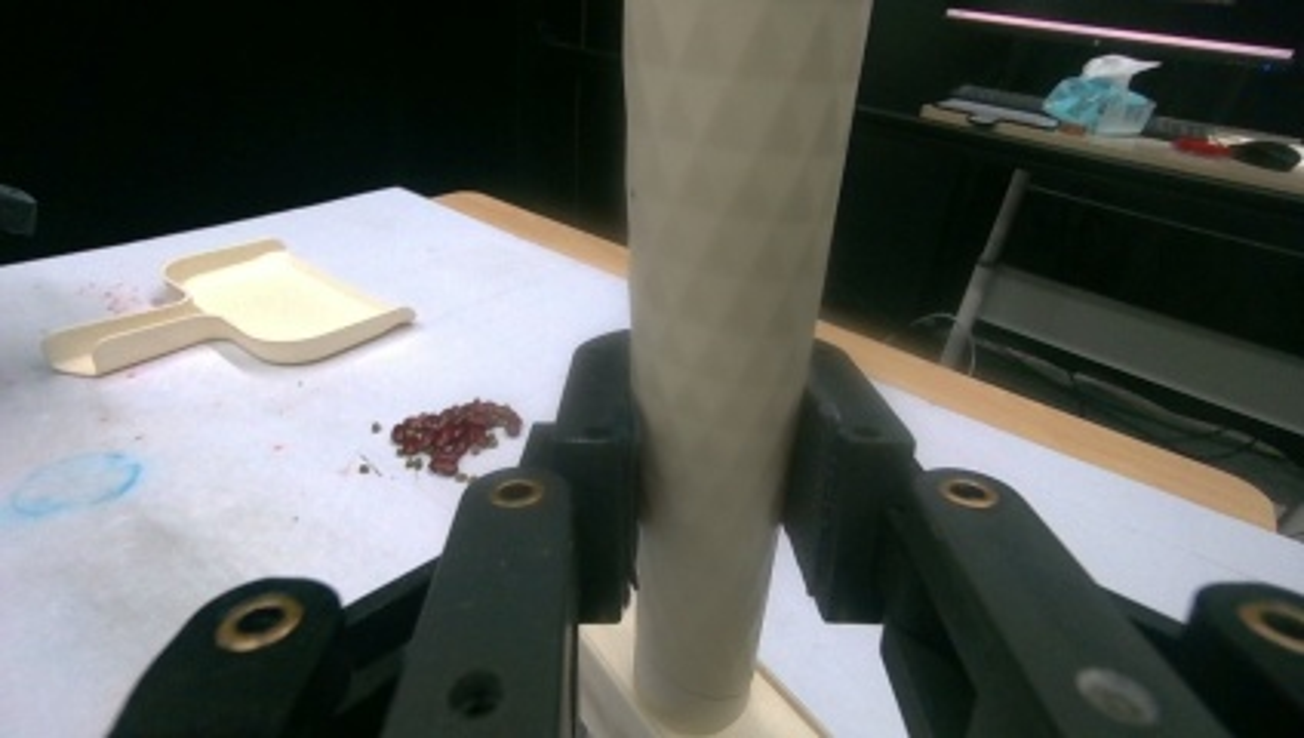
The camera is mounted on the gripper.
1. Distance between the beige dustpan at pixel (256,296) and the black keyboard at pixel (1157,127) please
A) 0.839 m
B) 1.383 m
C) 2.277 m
B
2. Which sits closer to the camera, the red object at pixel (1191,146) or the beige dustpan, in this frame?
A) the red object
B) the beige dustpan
B
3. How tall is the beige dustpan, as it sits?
0.017 m
